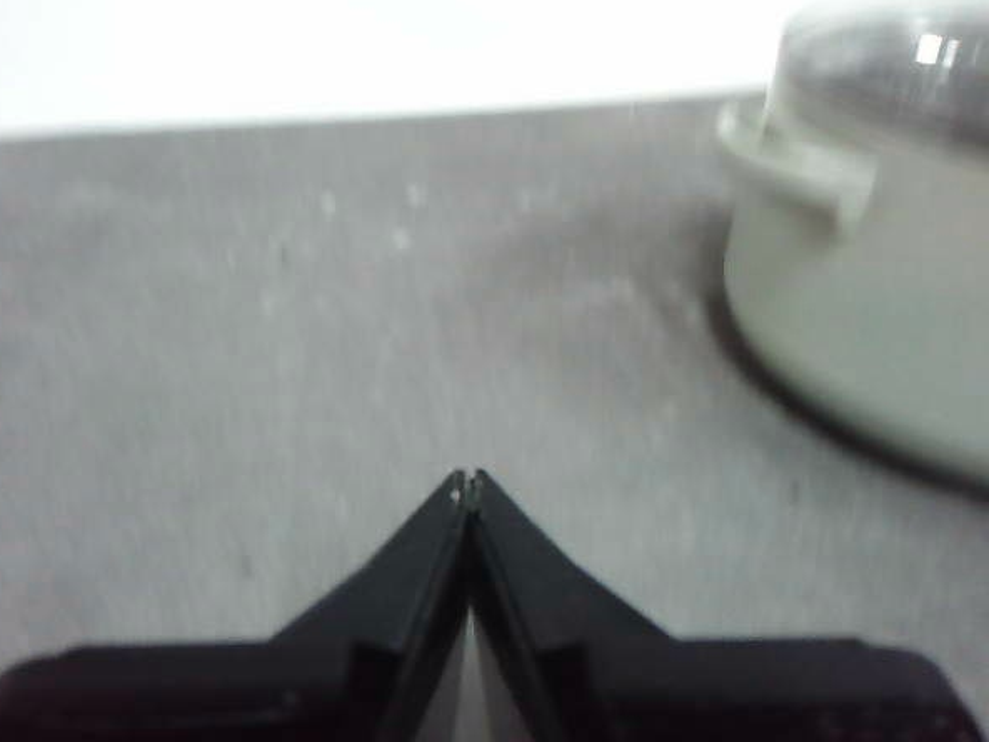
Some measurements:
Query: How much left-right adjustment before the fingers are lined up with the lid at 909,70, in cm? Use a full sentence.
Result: Compared with the fingertips, the lid at 909,70 sits off to the side by 23.0 cm right.
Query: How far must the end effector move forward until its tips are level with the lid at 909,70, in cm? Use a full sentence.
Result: The lid at 909,70 lies ahead of the gripper tips, along the gripper axis, by 30.6 cm.
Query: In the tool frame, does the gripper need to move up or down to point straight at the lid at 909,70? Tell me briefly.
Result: Go up.
